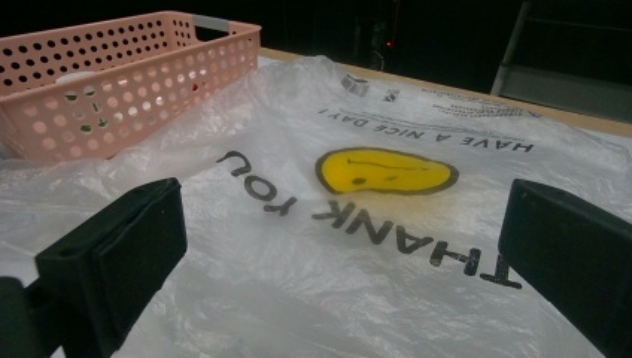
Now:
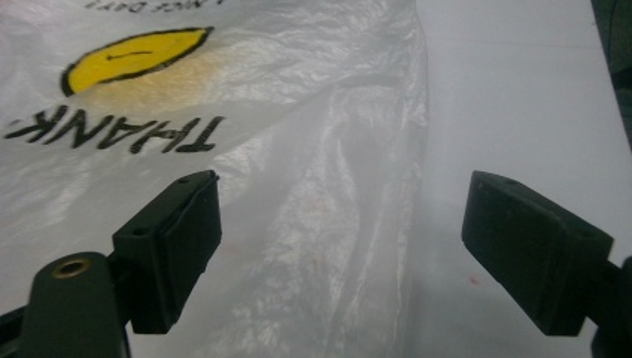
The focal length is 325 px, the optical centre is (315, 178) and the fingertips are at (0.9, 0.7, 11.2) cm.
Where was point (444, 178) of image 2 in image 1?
out of view
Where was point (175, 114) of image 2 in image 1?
[446, 236]
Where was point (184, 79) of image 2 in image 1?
[445, 208]
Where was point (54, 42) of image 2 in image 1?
[300, 136]
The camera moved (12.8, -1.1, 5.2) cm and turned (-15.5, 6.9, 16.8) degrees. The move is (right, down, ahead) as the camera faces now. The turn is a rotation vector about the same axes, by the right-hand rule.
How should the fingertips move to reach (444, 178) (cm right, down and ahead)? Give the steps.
Same point in image 1: out of view, so can't triangulate
Estimated depth: about 13.2 cm
Right of the camera = (x - centre x) * depth / focal length = (444 - 315) * 13.2 / 325 = 5.2 cm
Down from the camera = (y - centre y) * depth / focal length = (178 - 178) * 13.2 / 325 = 0.0 cm
Offset = (right, down, depth) - fingertips = (5.2, 0.0, 13.2) - (0.9, 0.7, 11.2) = (4.3, -0.7, 2.0) cm
Between the fingers? no
